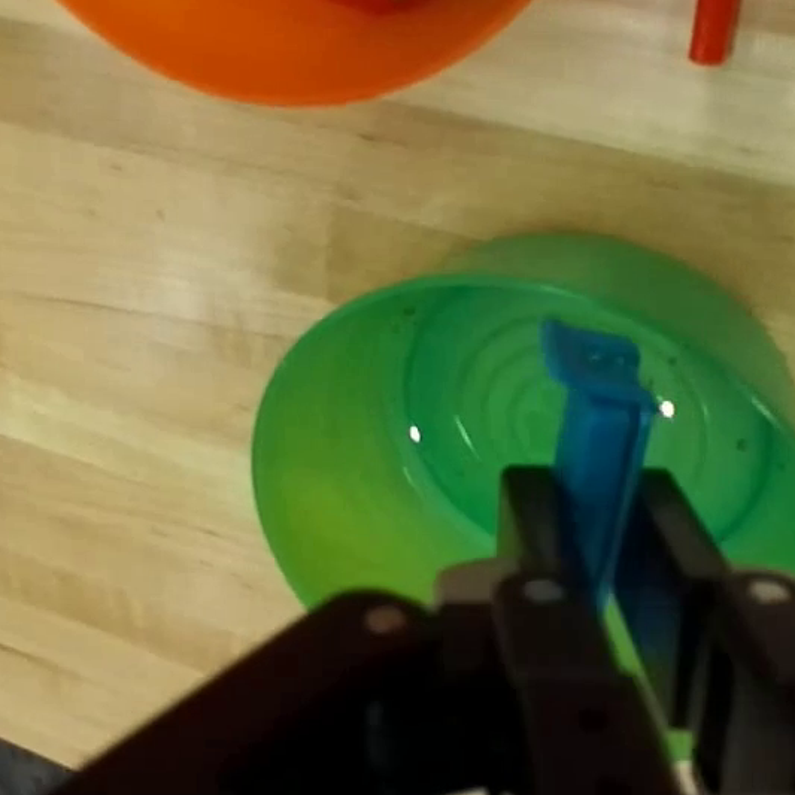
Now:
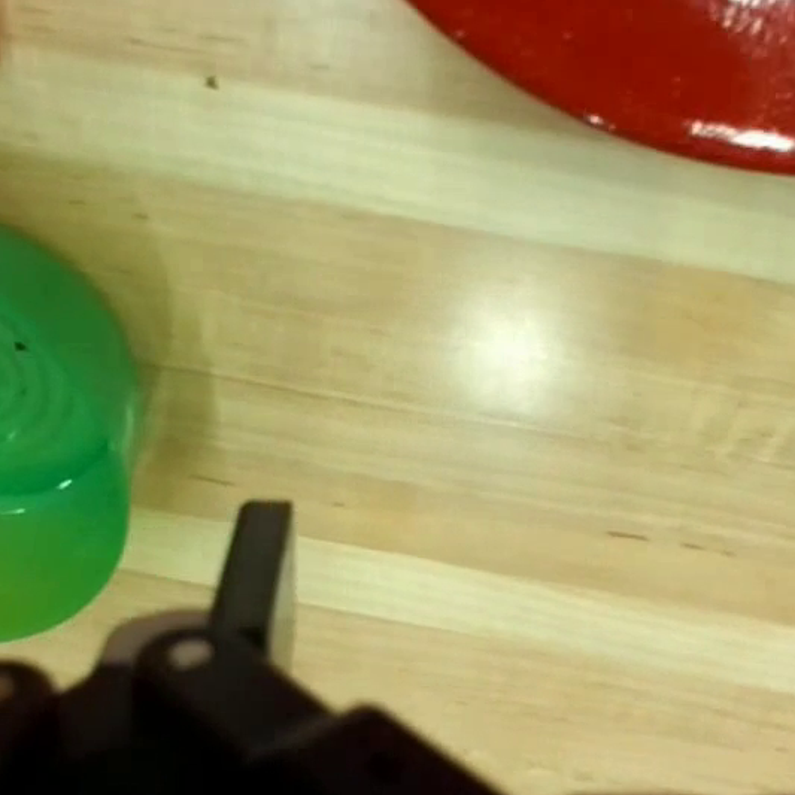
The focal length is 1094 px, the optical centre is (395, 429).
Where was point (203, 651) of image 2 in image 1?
on the gripper
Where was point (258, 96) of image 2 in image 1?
out of view
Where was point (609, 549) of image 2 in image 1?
out of view
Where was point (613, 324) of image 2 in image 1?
out of view
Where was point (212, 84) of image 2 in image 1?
out of view
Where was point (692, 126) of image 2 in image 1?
out of view
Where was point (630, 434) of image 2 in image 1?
out of view
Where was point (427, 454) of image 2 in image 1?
out of view
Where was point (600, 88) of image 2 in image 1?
out of view
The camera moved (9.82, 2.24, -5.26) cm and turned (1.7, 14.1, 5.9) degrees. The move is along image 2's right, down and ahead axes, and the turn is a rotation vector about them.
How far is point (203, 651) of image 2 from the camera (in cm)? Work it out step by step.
In image 1: it moves with the camera, so can't triangulate
Depth ~ 11.4 cm
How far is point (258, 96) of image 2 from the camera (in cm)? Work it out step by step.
In image 1: out of view, so can't triangulate
Depth ~ 25.6 cm
